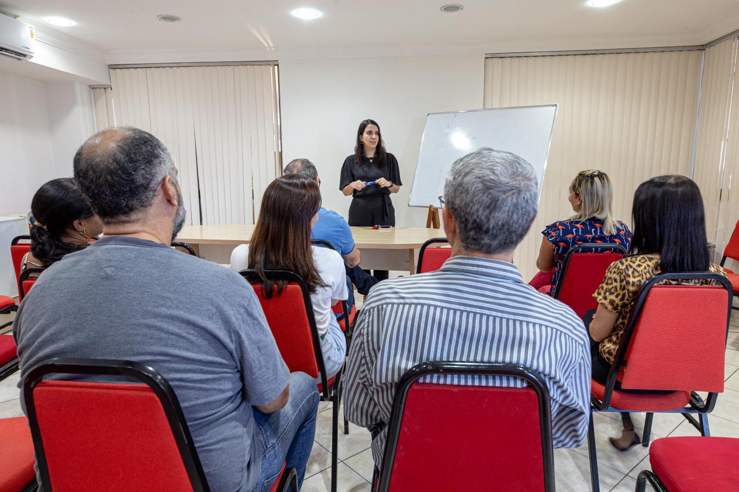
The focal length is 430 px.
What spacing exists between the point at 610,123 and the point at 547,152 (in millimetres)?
1093

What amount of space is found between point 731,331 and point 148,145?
13.4 ft

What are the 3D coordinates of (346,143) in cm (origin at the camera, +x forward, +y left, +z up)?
(484, 26, 116)

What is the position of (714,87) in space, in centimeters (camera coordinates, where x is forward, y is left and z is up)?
(400, -321, 148)

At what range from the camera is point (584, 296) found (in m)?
2.03

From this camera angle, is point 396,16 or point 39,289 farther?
point 396,16

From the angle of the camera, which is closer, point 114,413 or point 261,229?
point 114,413

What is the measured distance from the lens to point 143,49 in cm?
470

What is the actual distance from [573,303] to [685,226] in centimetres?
68

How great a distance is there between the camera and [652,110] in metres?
4.32

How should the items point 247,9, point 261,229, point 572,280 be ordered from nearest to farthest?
point 261,229, point 572,280, point 247,9

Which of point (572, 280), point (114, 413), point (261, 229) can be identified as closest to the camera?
point (114, 413)

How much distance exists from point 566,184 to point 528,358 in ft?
14.1

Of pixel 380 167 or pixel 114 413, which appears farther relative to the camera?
pixel 380 167

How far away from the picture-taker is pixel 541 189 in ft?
14.4

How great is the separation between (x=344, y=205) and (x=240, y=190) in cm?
124

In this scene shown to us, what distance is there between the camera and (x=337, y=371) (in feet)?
5.64

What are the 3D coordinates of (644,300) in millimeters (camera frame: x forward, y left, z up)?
(1329, -849, -170)

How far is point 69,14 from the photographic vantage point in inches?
141

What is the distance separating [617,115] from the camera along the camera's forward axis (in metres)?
4.37

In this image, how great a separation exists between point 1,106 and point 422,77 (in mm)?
4229

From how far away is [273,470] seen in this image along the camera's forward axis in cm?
109

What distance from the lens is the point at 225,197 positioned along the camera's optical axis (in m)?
5.10
